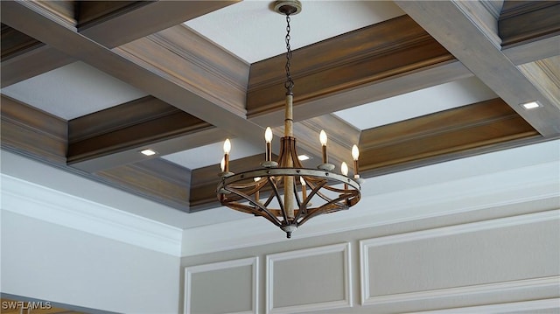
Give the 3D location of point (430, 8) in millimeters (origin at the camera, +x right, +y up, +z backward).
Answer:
(518, 513, -2451)

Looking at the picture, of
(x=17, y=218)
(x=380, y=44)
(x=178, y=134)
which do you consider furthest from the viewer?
(x=17, y=218)

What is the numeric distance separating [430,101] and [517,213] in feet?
3.10

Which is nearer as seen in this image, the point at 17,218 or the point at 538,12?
the point at 538,12

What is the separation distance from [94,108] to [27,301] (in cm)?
139

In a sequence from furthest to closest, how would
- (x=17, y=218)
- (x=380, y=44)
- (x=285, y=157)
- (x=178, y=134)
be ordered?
1. (x=17, y=218)
2. (x=178, y=134)
3. (x=380, y=44)
4. (x=285, y=157)

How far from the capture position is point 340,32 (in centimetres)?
314

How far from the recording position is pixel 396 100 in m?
3.72

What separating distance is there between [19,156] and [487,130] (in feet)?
8.35

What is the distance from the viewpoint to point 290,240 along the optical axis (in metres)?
5.03

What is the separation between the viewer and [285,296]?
192 inches

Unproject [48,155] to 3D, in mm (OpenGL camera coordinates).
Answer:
(-1300, 10, -3988)

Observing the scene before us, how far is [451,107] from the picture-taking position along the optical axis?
382 centimetres

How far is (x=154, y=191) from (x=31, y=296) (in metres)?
0.99

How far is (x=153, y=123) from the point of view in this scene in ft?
12.5

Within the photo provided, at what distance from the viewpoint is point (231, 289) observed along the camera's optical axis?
16.9 feet

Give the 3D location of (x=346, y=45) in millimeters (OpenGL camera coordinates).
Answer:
(293, 493, -3152)

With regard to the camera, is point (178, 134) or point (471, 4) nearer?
point (471, 4)

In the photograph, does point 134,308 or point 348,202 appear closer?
point 348,202

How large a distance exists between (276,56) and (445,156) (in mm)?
1193

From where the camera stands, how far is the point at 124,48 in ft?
9.34

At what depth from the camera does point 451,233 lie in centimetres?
432

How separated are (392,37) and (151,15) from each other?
1.06 m
